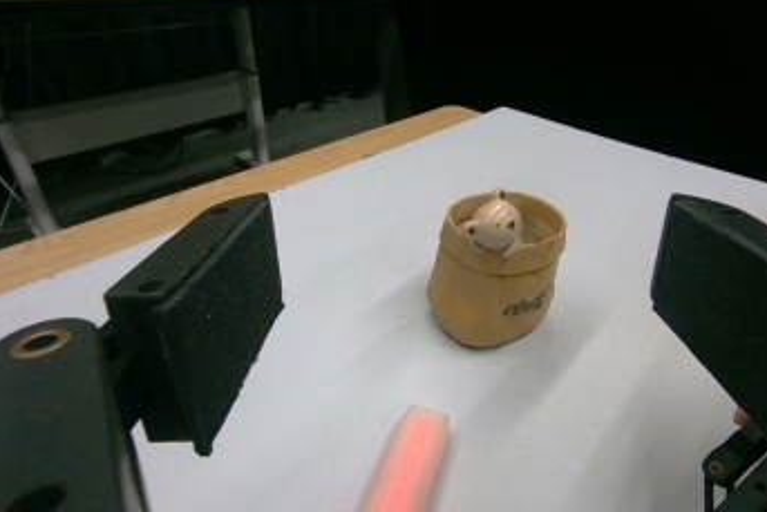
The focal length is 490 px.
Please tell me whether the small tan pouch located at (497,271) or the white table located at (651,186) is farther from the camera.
The white table.
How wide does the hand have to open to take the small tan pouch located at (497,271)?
Approx. 75 millimetres.
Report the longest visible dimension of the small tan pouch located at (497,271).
Approx. 110 millimetres.
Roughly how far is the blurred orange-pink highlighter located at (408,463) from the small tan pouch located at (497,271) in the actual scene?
Approx. 114 millimetres.
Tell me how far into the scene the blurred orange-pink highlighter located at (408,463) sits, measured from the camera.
Approx. 232 millimetres.
